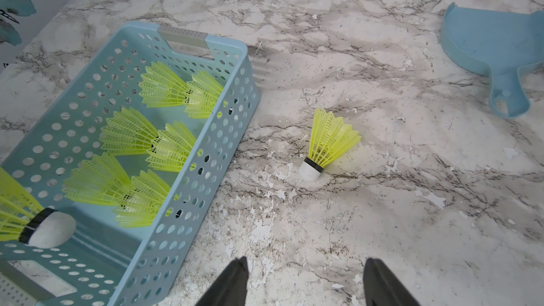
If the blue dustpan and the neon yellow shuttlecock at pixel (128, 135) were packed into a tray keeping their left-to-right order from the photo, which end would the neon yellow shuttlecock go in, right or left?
left
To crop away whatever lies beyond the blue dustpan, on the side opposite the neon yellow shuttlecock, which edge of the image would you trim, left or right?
right
